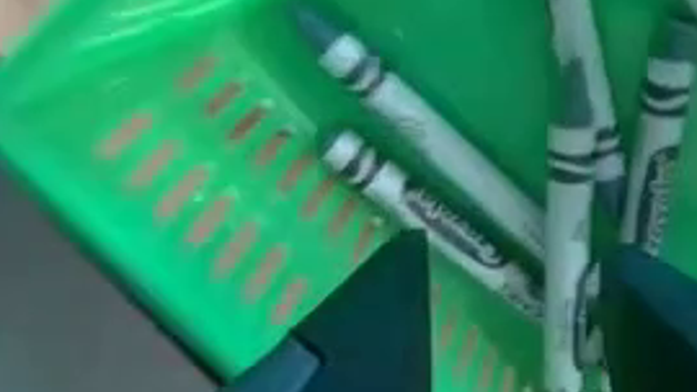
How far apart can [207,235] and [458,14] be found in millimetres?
65

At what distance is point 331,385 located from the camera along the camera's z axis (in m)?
0.068

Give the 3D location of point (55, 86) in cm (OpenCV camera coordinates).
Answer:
(-4.7, -1.8, 14.3)

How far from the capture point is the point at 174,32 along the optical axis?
16.4 centimetres

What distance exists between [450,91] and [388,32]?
0.71 inches

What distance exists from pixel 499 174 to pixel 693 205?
0.042 meters

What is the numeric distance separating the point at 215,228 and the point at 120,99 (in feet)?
0.095

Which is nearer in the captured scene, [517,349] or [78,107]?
[78,107]

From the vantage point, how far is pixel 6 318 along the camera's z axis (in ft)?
3.624

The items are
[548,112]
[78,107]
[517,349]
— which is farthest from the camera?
[517,349]

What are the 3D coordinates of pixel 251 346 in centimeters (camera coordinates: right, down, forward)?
(-1.6, 2.6, 15.4)

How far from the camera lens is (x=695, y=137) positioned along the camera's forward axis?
0.164m

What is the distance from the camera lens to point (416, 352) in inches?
3.20

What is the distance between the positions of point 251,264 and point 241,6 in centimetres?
5.3

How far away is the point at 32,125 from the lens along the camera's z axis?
141mm

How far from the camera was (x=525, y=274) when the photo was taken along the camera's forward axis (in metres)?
0.186

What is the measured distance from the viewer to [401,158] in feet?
0.606

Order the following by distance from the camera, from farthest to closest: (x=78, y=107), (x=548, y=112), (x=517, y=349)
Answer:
(x=517, y=349) > (x=548, y=112) > (x=78, y=107)

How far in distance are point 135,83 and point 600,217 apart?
0.320 ft

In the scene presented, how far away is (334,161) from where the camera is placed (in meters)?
0.182

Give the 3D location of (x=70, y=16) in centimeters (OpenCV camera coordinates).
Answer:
(-4.0, -2.7, 12.8)
